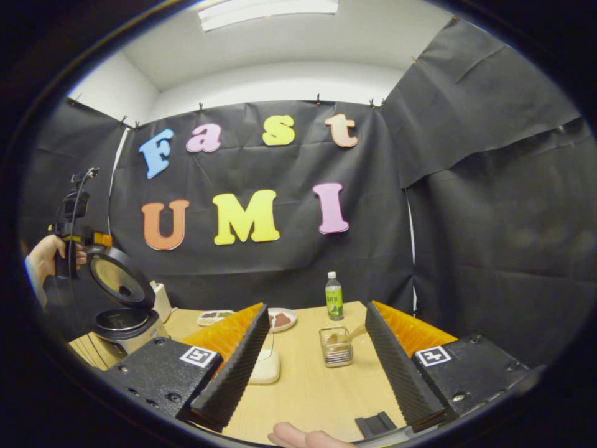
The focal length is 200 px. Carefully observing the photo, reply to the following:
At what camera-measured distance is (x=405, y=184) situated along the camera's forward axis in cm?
98.9

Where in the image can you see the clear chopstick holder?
(336, 346)

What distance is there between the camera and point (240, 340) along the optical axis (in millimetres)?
89

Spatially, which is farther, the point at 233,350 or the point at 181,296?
the point at 181,296

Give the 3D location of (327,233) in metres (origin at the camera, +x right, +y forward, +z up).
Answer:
(0.151, 1.046, -0.054)

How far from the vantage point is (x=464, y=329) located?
504 millimetres

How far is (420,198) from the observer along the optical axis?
88.9 centimetres

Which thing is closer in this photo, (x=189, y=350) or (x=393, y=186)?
(x=189, y=350)

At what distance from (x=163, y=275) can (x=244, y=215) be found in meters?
0.622

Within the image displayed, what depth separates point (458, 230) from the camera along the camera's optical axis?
61.2 cm

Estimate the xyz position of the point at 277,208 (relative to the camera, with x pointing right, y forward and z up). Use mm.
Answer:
(-112, 1072, 92)

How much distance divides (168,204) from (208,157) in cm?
38.2

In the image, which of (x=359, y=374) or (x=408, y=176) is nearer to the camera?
(x=359, y=374)

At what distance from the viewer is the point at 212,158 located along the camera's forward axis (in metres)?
1.037

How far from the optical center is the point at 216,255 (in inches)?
39.13

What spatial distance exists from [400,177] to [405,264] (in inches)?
22.41

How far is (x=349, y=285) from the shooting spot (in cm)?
101.6

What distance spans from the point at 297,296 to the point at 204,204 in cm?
75.3
